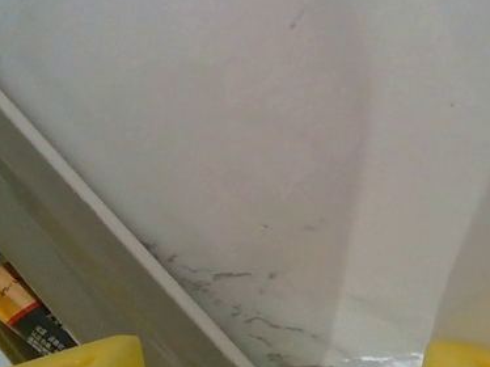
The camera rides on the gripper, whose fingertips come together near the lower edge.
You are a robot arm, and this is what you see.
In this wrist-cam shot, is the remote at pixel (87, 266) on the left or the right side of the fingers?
left
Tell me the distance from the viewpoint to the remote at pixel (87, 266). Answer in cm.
approx. 9.9cm
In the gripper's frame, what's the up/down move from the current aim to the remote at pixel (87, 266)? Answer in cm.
up 1.3cm
